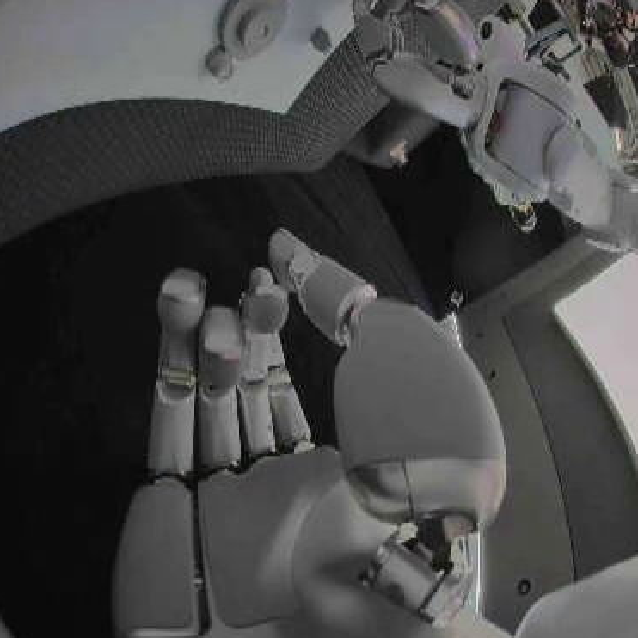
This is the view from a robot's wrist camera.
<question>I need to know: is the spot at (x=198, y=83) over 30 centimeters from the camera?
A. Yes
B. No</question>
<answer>B</answer>
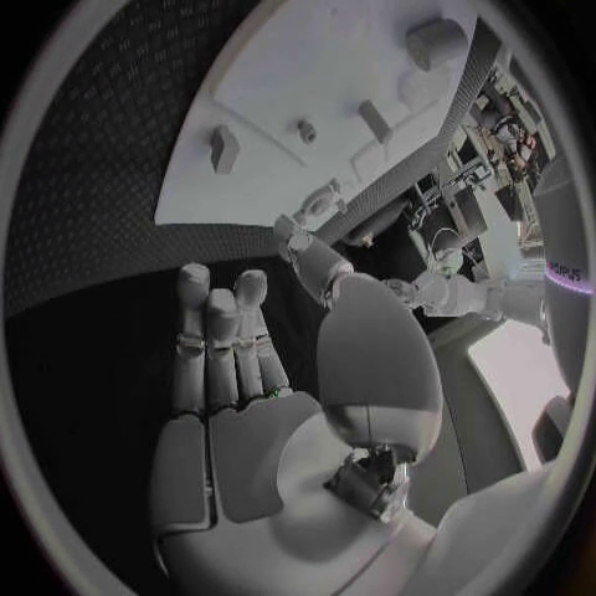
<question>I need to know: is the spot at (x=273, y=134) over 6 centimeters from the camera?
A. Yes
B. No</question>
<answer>A</answer>
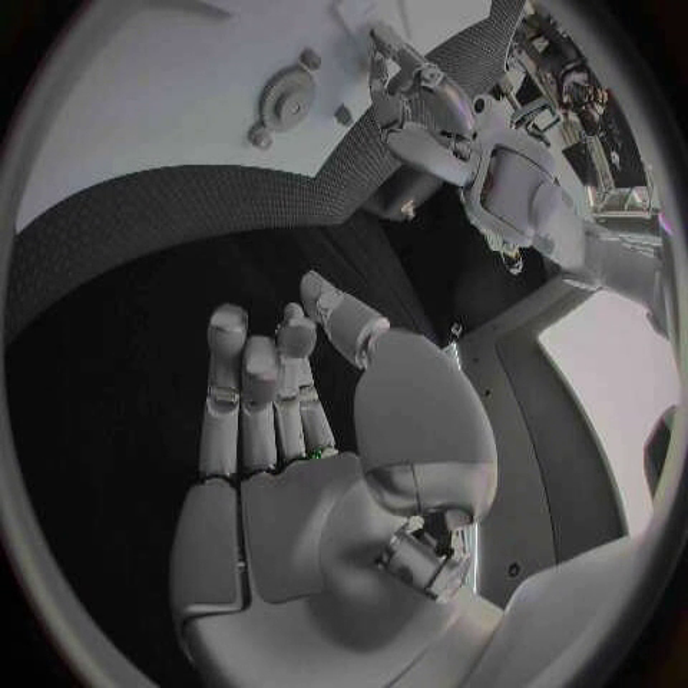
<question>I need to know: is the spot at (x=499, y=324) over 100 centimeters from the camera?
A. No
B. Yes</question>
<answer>B</answer>
